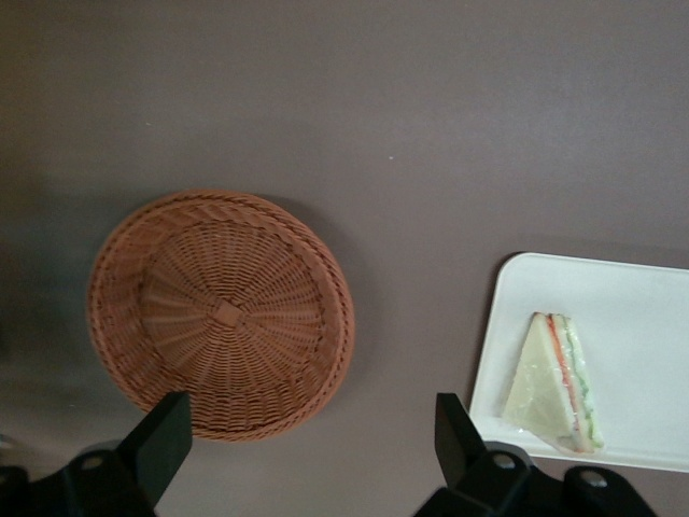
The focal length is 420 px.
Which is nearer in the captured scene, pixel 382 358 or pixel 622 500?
pixel 622 500

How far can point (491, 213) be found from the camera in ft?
1.530

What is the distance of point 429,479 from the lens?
56.0cm

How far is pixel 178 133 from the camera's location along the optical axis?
1.482 ft

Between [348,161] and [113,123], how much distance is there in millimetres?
258

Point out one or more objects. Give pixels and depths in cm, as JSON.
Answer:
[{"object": "basket", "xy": [222, 312], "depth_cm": 48.7}, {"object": "tray", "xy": [646, 312], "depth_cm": 49.1}, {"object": "sandwich", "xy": [553, 383], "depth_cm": 47.1}]

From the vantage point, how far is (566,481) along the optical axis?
97 millimetres

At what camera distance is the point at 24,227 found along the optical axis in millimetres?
483

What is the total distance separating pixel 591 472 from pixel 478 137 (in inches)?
15.88

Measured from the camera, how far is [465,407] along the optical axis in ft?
1.744

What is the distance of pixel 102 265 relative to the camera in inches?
17.29

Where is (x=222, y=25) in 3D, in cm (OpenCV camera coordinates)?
(-12.8, -24.4, 42.4)

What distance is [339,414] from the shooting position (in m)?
0.537

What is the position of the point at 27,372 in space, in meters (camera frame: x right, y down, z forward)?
(-0.410, 0.138, 0.532)

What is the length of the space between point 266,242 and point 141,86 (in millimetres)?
210

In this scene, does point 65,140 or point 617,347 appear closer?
point 65,140

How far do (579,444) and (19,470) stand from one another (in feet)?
1.549

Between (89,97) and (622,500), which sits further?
(89,97)
